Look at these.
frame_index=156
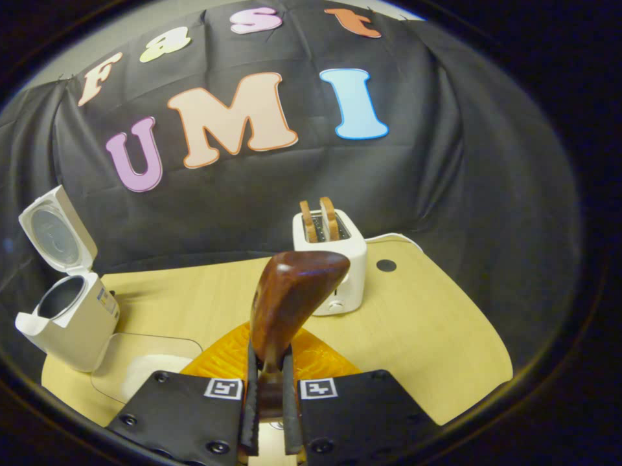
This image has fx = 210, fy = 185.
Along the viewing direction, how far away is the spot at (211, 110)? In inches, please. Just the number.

19.2

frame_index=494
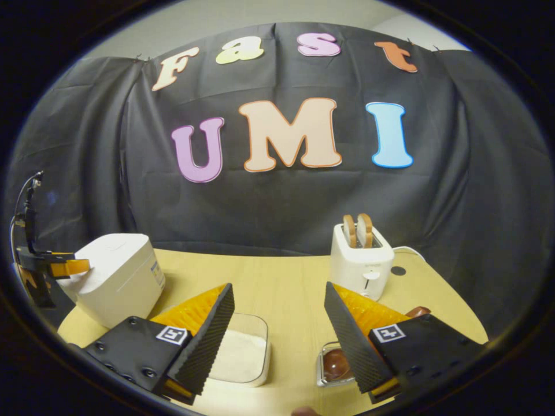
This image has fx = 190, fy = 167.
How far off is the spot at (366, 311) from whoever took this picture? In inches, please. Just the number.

3.5

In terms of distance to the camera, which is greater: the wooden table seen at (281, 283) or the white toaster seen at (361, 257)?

wooden table

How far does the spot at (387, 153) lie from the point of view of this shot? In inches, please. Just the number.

23.6

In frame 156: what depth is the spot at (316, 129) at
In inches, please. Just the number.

22.5

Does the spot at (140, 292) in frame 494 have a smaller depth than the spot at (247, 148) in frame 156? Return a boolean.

true

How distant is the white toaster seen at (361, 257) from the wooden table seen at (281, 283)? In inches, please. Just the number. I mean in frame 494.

10.2

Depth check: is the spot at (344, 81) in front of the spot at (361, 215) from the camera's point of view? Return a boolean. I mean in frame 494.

false

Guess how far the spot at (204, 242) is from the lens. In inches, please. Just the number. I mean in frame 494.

32.3

